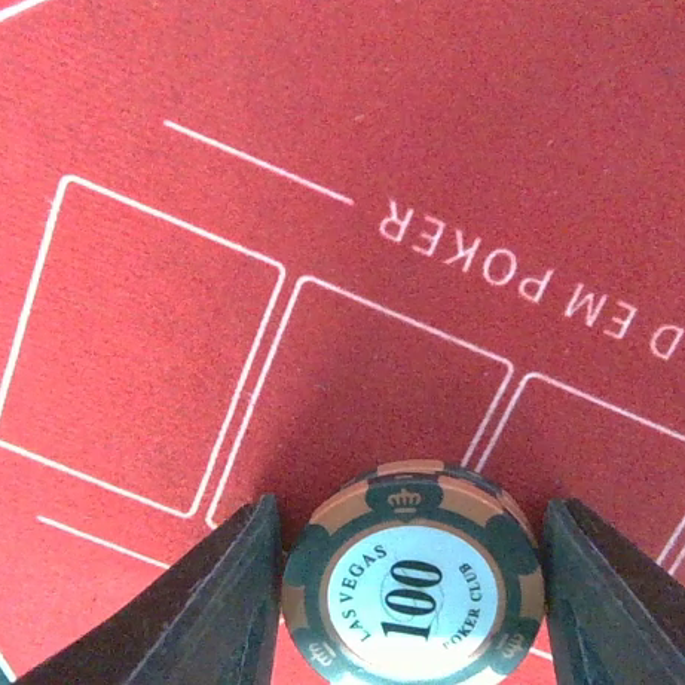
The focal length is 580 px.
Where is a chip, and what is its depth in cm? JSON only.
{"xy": [412, 580], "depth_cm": 8.7}
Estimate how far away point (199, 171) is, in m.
0.083
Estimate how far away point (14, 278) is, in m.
0.087
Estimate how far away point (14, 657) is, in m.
0.102
